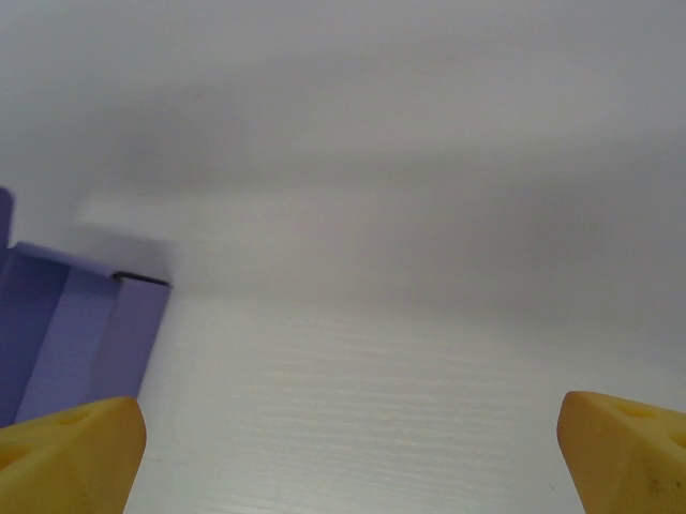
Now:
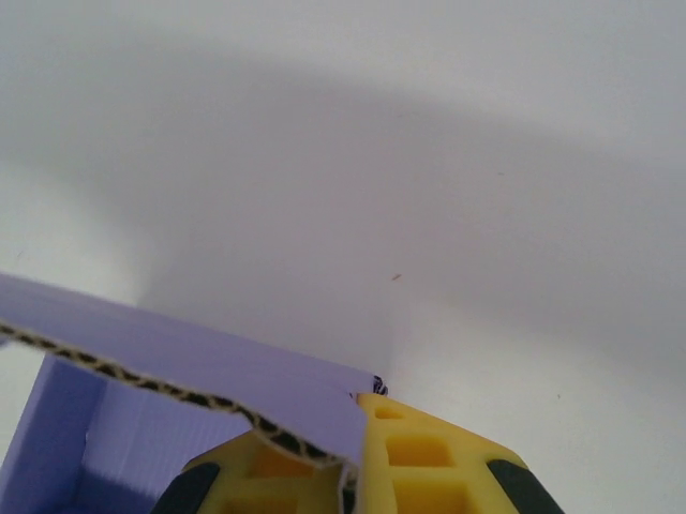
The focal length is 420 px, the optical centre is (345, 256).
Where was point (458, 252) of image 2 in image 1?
[229, 60]
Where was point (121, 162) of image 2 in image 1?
[28, 122]
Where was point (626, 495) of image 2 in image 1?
[364, 143]
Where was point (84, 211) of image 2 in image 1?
[14, 161]
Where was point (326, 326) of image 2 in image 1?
[160, 146]
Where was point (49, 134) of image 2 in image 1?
out of view
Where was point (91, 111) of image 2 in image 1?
[5, 104]
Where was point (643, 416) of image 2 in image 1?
[366, 90]
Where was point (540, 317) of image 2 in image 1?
[287, 68]
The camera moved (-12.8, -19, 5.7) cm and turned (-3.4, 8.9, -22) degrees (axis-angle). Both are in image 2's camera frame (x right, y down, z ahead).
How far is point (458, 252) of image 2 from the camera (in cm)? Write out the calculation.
Same point in image 1: (229, 60)
Lens distortion: small
With the camera's turn undone = (229, 60) rotated by (3.4, -8.9, 22) degrees = (247, -25)
Parallax in y = -25 - 252 = -277 px
Pixels from centre = -25 - 256 = -281 px
Depth = (focal length · move down - pixels from centre · move ahead) / parallax = (420 · (-19) - (-281) · 5.7) / (-277) = (-7980 - (-1601.7)) / (-277) = -6378.3 / (-277) = 23.0 cm
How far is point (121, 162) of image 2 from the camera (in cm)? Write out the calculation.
Same point in image 1: (28, 122)
Lens distortion: small
With the camera's turn undone = (28, 122) rotated by (3.4, -8.9, 22) degrees = (-4, -68)
Parallax in y = -68 - 162 = -230 px
Pixels from centre = -68 - 256 = -324 px
Depth = (focal length · move down - pixels from centre · move ahead) / parallax = (420 · (-19) - (-324) · 5.7) / (-230) = (-7980 - (-1846.8)) / (-230) = -6133.2 / (-230) = 26.7 cm
